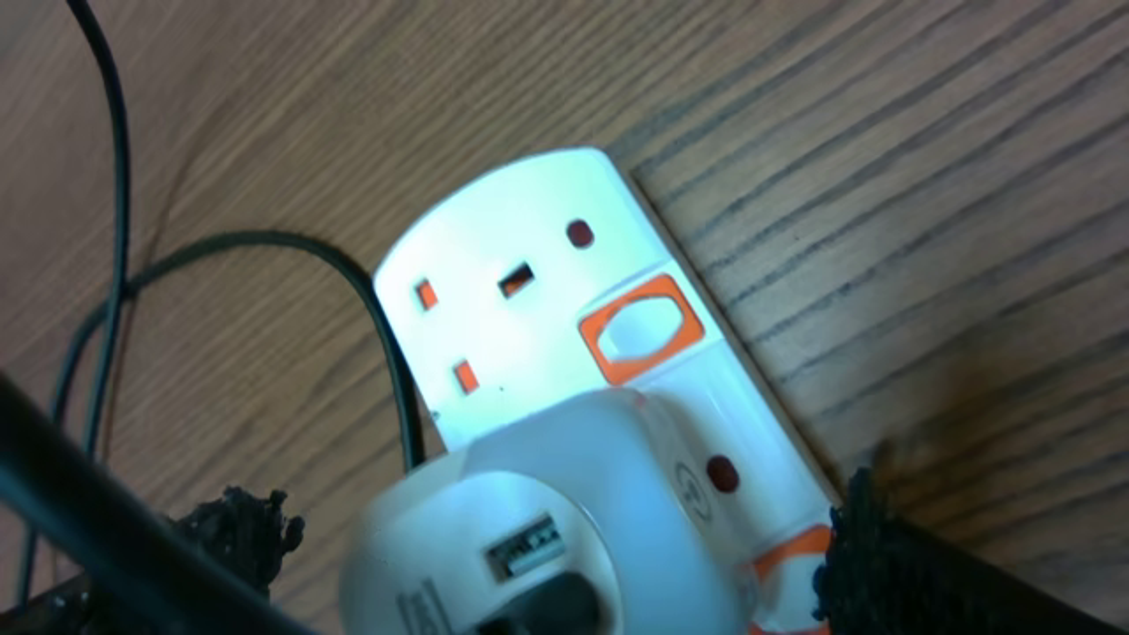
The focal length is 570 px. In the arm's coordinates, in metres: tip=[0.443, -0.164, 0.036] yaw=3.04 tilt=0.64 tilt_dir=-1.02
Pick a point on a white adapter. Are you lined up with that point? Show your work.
White adapter: at (512, 528)
Spot straight below the gripper: (558, 524)
Gap right in the image ≈ -0.002 m
Gap up in the image ≈ 0.002 m
Image right, in the arm's axes = (cos(yaw), sin(yaw)) = (cos(3.04), sin(3.04)) = (-0.995, 0.101)
Image up, in the arm's axes = (-sin(yaw), cos(yaw)) = (-0.101, -0.995)
Move = gap right * image right + gap up * image up = -0.002 * (-0.995, 0.101) + 0.002 * (-0.101, -0.995) = (0.002, -0.002) m
New position = tip + move = (0.443, -0.164) + (0.002, -0.002) = (0.445, -0.166) m
Distance to move = sqrt(0.002^2 + (-0.002)^2) = 0.003 m
Lined up (within 0.02 m)? 0.003 < 0.02, so yes
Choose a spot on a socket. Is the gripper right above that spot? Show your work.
Socket: at (528, 210)
Spot straight below the gripper: (558, 524)
Gap right in the image ≈ -0.018 m
Gap up in the image ≈ 0.059 m
Image right, in the arm's axes = (cos(yaw), sin(yaw)) = (cos(3.04), sin(3.04)) = (-0.995, 0.101)
Image up, in the arm's axes = (-sin(yaw), cos(yaw)) = (-0.101, -0.995)
Move = gap right * image right + gap up * image up = -0.018 * (-0.995, 0.101) + 0.059 * (-0.101, -0.995) = (0.012, -0.061) m
New position = tip + move = (0.443, -0.164) + (0.012, -0.061) = (0.455, -0.225) m
Distance to move = sqrt(0.012^2 + (-0.061)^2) = 0.062 m
Lined up (within 0.02 m)? 0.062 >= 0.02, so no
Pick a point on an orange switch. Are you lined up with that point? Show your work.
Orange switch: at (637, 336)
Spot straight below the gripper: (558, 524)
Gap right in the image ≈ 0.007 m
Gap up in the image ≈ 0.032 m
Image right, in the arm's axes = (cos(yaw), sin(yaw)) = (cos(3.04), sin(3.04)) = (-0.995, 0.101)
Image up, in the arm's axes = (-sin(yaw), cos(yaw)) = (-0.101, -0.995)
Move = gap right * image right + gap up * image up = 0.007 * (-0.995, 0.101) + 0.032 * (-0.101, -0.995) = (-0.010, -0.031) m
New position = tip + move = (0.443, -0.164) + (-0.010, -0.031) = (0.433, -0.195) m
Distance to move = sqrt((-0.010)^2 + (-0.031)^2) = 0.033 m
Lined up (within 0.02 m)? 0.033 >= 0.02, so no
